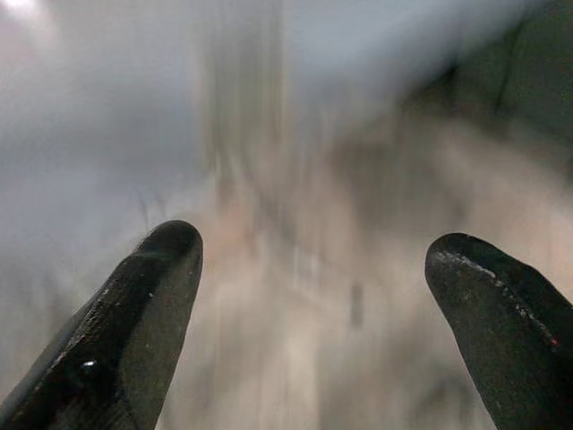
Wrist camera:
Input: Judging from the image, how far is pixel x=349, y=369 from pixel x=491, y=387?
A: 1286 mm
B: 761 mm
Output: B: 761 mm
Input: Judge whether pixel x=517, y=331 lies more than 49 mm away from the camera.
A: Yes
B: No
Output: A: Yes
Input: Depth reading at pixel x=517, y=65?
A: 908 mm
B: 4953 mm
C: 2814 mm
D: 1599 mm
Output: A: 908 mm
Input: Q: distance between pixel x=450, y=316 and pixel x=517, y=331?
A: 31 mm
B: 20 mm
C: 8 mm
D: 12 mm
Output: A: 31 mm
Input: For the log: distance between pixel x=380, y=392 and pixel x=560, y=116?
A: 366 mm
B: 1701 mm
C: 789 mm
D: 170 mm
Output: C: 789 mm
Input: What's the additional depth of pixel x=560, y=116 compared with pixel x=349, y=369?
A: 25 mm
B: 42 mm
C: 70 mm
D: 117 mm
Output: D: 117 mm
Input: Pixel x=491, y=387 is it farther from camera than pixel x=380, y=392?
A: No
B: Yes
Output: A: No
